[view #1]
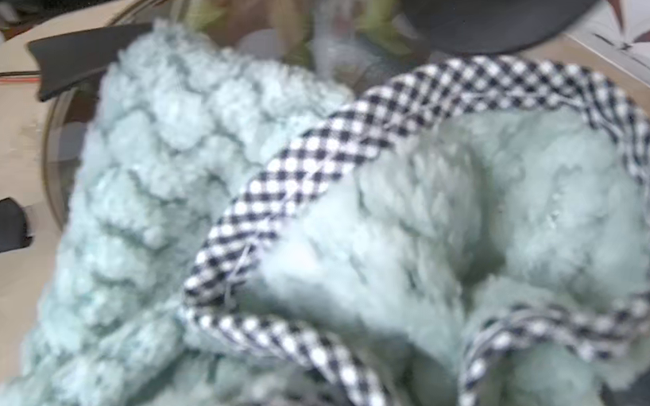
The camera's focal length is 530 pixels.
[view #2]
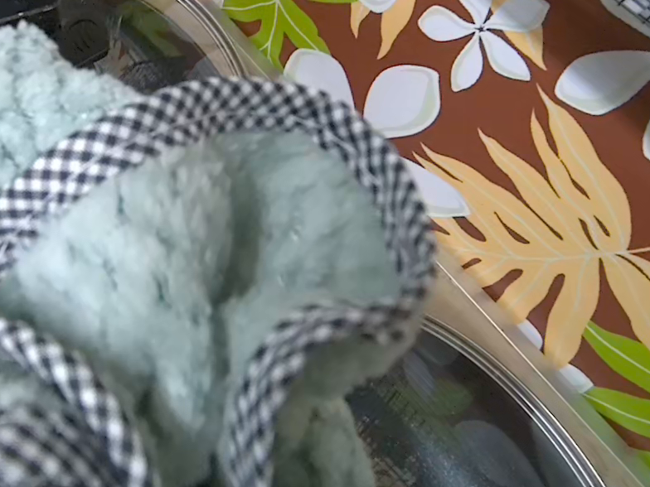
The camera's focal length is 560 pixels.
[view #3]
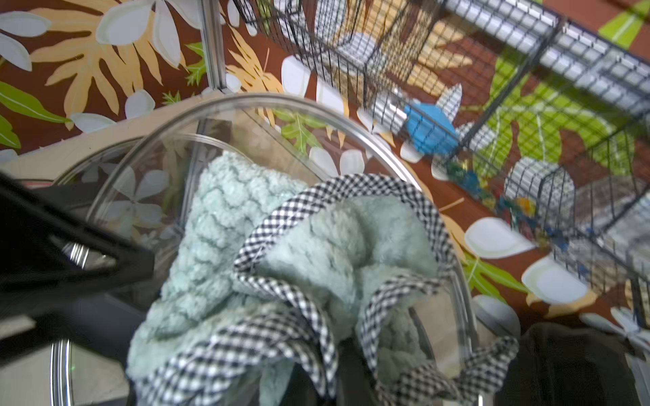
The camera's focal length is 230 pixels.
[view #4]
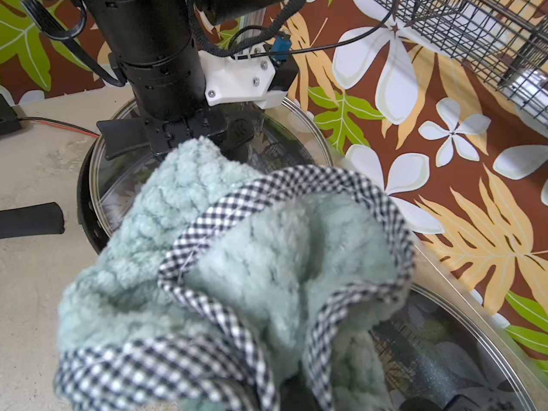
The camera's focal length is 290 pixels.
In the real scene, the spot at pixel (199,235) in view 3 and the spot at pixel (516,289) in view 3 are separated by 56.0cm, point to point.
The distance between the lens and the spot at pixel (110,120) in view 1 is 9.1cm.
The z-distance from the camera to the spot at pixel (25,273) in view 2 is 7.1cm.
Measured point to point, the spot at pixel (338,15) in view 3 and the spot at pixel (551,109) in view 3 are 32.8cm apart.
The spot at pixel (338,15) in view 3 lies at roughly 37.8cm from the camera.
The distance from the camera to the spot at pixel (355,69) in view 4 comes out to 54.1cm.
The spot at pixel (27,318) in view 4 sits 31.0cm from the camera.
